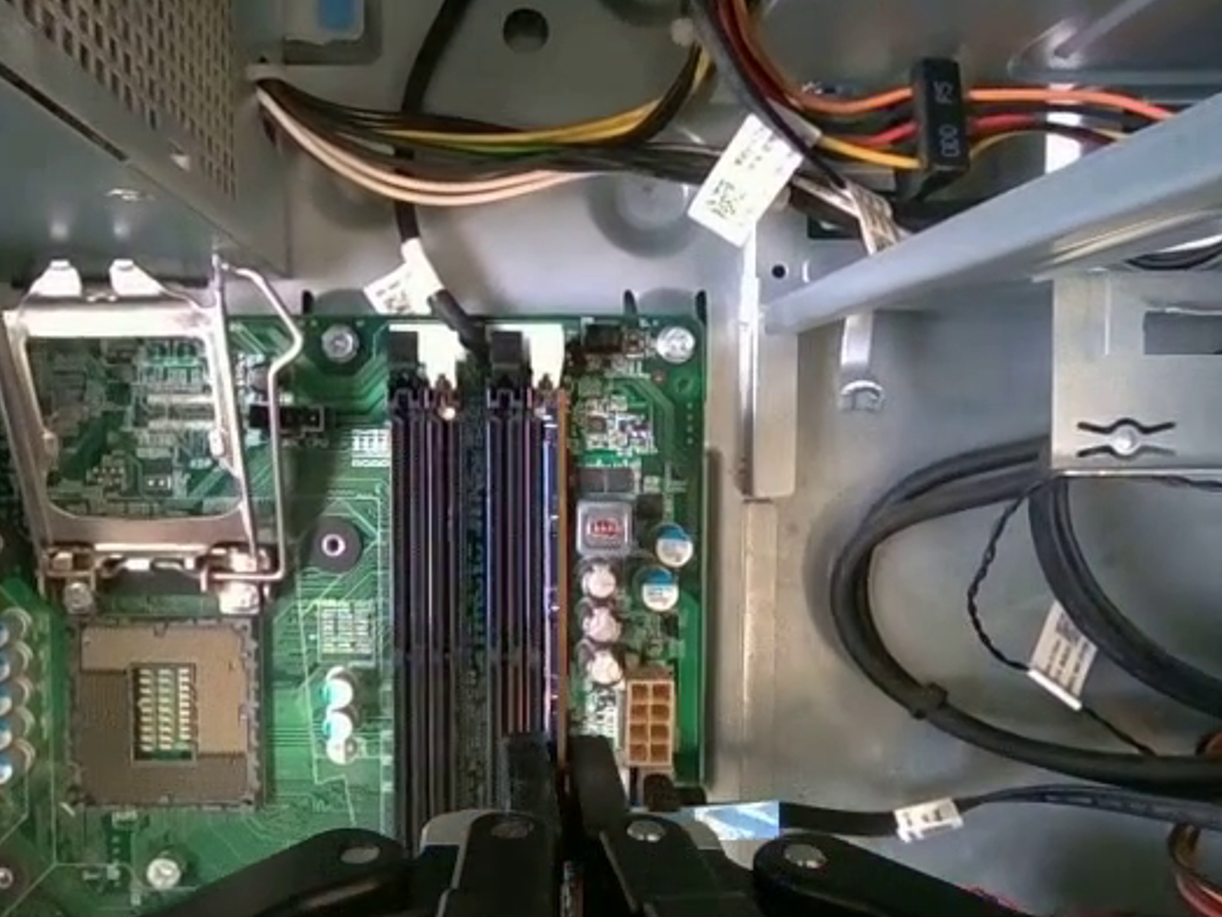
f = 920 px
<question>If objects are stored in an array ordered by image column, with index 0 at the left, which gets the last index: the ram or the open processor socket?</question>
<answer>the ram</answer>
<question>If a vertical line swept across the image from right to left, which would it hit last: the ram or the open processor socket?</question>
<answer>the open processor socket</answer>
